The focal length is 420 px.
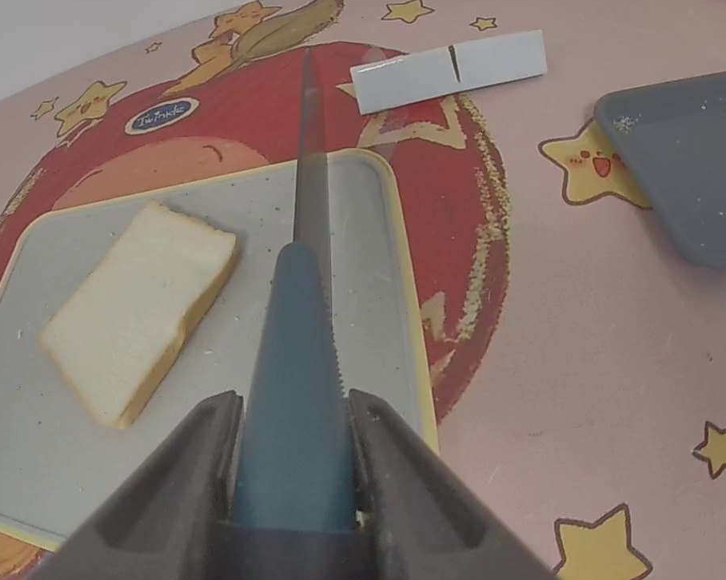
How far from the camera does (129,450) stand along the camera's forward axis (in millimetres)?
159

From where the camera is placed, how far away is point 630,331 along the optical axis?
15.3cm

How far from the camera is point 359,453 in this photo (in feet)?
0.265

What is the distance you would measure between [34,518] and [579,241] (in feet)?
0.886

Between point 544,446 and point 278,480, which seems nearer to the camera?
point 278,480

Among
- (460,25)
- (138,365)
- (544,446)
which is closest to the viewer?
(544,446)

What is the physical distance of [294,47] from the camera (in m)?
0.281

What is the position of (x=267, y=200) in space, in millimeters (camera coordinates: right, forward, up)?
(-49, 209, 46)

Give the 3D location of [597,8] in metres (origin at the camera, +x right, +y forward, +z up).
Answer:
(0.185, 0.244, 0.195)

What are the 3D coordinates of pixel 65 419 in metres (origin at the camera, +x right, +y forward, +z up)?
(-0.136, 0.169, -0.069)

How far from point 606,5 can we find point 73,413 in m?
0.427

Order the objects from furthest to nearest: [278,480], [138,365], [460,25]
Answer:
[460,25] > [138,365] > [278,480]

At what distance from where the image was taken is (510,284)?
168mm

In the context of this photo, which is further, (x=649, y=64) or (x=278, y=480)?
(x=649, y=64)

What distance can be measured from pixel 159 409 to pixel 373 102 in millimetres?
194

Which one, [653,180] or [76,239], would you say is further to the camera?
[76,239]

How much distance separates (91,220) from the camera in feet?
0.747

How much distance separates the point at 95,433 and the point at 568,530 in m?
0.188

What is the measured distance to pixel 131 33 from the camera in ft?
1.130

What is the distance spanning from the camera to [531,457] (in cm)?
14.1

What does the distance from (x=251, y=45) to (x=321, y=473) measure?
0.338 m

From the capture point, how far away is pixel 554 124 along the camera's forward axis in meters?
0.203

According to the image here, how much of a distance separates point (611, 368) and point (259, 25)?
0.365m
